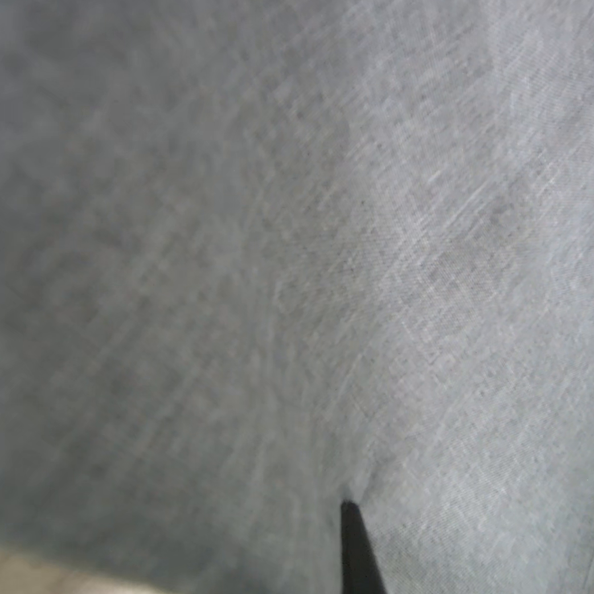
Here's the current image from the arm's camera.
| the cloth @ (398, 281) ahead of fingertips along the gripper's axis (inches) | 1.2 |
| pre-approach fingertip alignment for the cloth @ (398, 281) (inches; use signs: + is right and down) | [0.6, -1.9] |
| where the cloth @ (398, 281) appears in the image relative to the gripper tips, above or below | above |
